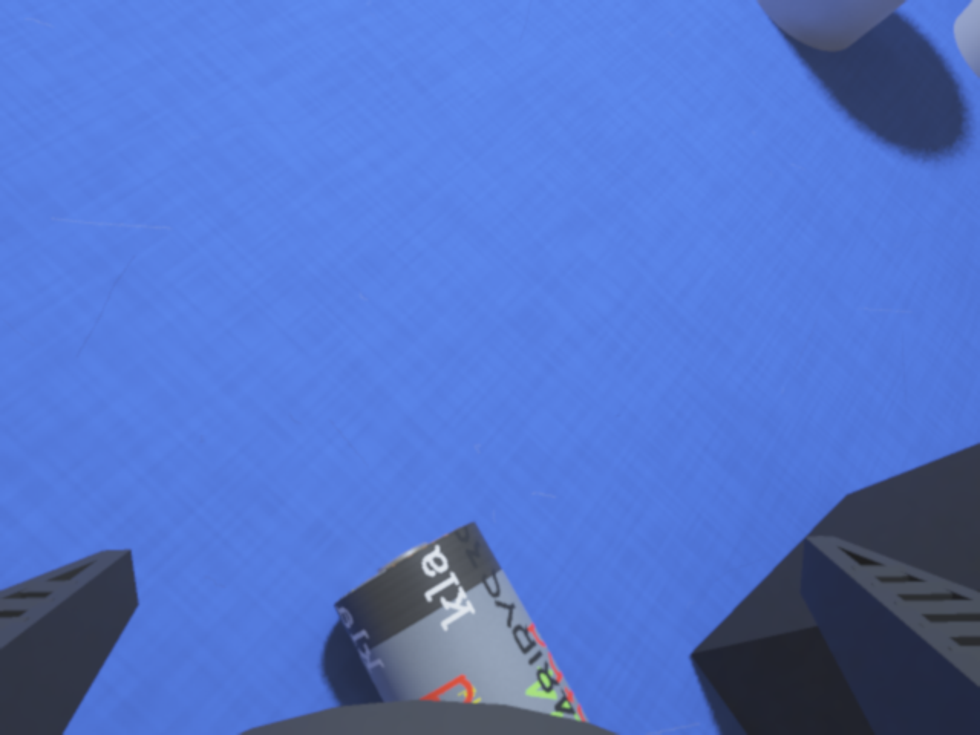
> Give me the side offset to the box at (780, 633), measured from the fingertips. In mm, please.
65 mm to the right
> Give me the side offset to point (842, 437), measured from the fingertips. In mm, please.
111 mm to the right
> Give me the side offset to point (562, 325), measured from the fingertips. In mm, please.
23 mm to the right
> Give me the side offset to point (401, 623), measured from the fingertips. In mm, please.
13 mm to the left
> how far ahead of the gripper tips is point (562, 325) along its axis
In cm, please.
About 12 cm
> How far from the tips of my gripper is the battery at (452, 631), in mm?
About 33 mm
